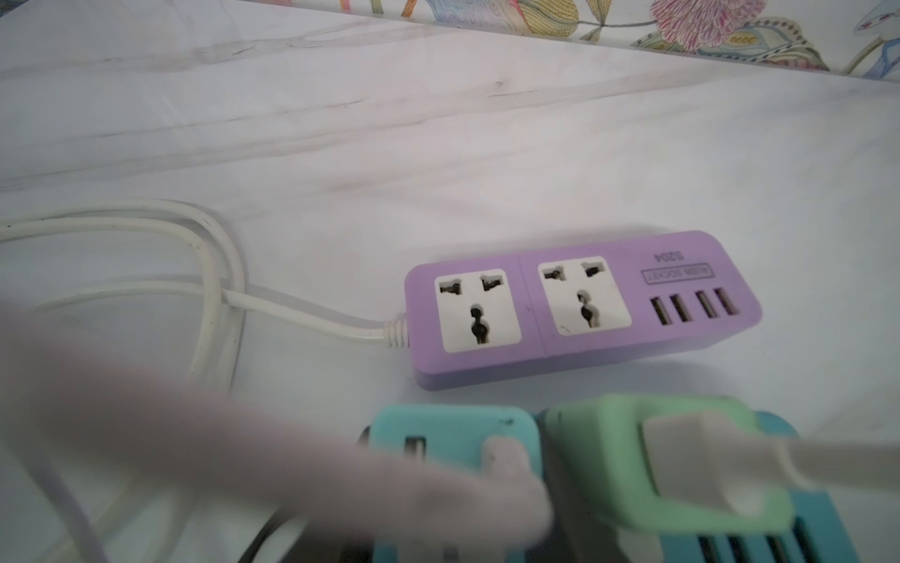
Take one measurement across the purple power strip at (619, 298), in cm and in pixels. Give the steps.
True size ≈ 15.3 cm
Edges: (409, 330), (743, 280)
Size in pixels = sqrt((743 - 409)^2 + (330 - 280)^2) = 338 px
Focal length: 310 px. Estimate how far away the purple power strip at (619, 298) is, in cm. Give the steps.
Depth = focal length * true size / size in pixels = 310 * 15.3 / 338 = 14.0 cm
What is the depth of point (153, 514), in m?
0.125
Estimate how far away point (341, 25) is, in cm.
30.7
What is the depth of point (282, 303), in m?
0.168
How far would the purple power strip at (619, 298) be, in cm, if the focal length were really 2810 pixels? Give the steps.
Depth = focal length * true size / size in pixels = 2810 * 15.3 / 338 = 127.2 cm
